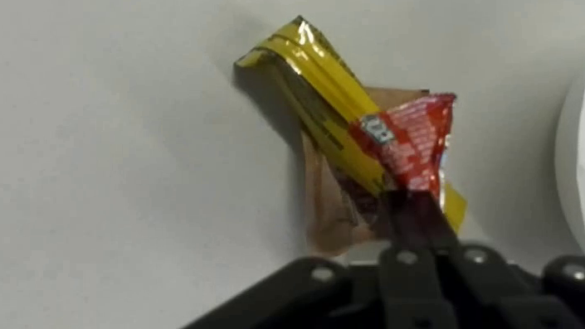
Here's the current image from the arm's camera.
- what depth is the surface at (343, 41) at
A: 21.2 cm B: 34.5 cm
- A
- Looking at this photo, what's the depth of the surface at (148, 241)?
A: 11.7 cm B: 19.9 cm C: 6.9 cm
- B
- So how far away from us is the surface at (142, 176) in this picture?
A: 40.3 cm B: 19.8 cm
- B
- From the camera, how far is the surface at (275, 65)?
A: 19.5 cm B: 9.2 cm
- A
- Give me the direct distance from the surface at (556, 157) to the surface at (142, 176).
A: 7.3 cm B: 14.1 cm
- B
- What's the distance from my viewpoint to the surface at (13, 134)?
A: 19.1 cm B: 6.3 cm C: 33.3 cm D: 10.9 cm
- A
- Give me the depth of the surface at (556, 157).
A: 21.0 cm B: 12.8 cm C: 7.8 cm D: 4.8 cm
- A
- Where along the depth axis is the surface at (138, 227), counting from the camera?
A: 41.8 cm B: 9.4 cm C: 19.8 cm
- C
